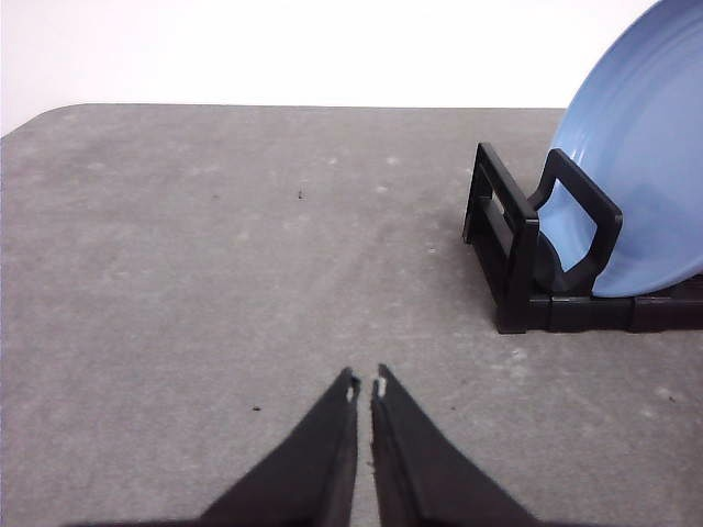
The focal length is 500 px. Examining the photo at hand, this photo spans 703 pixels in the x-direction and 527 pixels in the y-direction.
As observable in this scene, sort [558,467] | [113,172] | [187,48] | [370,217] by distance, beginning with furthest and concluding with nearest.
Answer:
[187,48] > [113,172] > [370,217] > [558,467]

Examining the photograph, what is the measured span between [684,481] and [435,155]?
1.311 feet

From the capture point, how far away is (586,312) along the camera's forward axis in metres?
0.305

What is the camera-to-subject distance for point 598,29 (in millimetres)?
653

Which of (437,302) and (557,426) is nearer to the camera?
(557,426)

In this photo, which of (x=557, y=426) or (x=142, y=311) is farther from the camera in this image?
(x=142, y=311)

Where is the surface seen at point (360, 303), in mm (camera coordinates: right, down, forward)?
(-3, 27, 330)

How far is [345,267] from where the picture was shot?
366 millimetres

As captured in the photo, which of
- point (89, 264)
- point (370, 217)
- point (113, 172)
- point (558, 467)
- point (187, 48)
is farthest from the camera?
point (187, 48)

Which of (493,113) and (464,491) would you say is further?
(493,113)

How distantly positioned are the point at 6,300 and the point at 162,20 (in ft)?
1.476

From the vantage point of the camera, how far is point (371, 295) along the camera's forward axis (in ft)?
1.108

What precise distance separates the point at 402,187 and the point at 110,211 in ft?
0.860

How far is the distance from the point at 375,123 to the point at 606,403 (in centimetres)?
47.1

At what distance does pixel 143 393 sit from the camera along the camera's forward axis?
0.863 ft

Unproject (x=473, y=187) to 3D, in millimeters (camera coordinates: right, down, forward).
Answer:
(83, -58, 385)

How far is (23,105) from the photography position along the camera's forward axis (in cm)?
68.1

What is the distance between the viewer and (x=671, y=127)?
31.9cm

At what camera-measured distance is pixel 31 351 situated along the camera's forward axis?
11.31 inches

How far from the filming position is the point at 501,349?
0.975ft

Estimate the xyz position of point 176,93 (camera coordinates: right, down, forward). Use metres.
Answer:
(-0.257, -0.230, 0.681)

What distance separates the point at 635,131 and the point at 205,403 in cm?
32.8

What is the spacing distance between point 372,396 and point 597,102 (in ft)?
1.160
